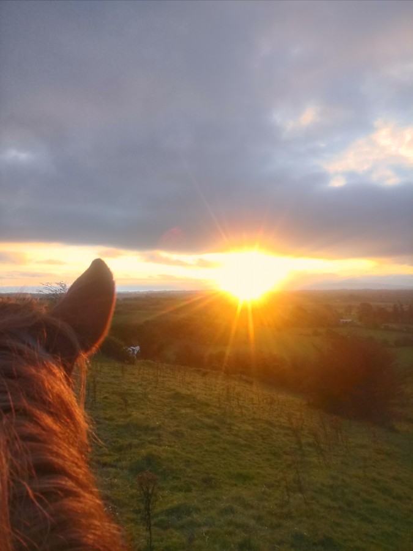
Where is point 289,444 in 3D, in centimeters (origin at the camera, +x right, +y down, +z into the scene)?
(224, 457, 1086)

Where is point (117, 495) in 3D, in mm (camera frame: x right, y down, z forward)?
(-1346, 3314, 6039)

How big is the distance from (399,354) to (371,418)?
12.5m

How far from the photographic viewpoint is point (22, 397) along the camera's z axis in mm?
1059

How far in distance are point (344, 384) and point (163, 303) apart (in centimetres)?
3451

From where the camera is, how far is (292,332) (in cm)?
4641

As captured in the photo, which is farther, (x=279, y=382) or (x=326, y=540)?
(x=279, y=382)

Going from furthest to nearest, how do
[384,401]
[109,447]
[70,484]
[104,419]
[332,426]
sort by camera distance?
[384,401] → [332,426] → [104,419] → [109,447] → [70,484]

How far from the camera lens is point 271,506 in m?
6.83

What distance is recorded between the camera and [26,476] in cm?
89

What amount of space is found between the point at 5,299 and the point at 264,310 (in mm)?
59133

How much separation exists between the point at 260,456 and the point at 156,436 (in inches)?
101

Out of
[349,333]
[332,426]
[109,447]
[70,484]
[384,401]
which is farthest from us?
[349,333]

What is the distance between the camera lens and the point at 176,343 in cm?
3209

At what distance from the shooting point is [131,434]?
8688 mm

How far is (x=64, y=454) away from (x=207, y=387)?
54.7ft

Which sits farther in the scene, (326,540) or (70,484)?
(326,540)

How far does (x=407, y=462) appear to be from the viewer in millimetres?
11836

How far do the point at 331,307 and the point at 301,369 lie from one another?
50.0 metres

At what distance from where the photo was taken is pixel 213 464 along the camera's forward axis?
27.1 ft

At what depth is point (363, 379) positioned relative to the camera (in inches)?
848

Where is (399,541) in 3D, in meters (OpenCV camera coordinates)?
(3.14, 4.33, 6.54)

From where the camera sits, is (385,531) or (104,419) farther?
(104,419)
